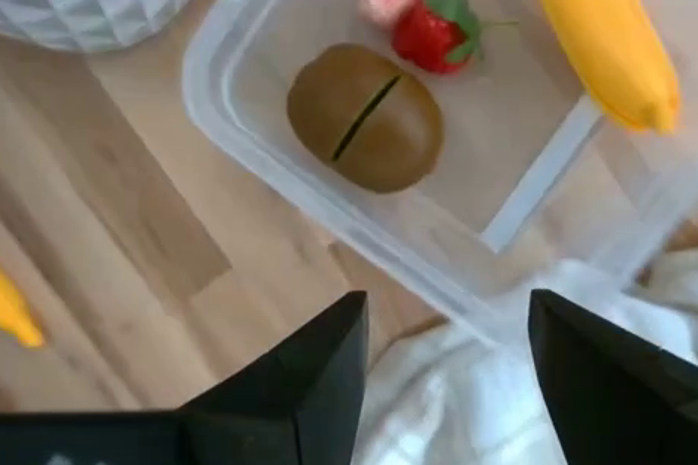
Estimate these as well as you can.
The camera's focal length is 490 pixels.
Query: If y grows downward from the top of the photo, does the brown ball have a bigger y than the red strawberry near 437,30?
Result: yes
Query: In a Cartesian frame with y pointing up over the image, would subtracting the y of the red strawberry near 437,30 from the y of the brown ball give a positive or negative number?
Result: negative
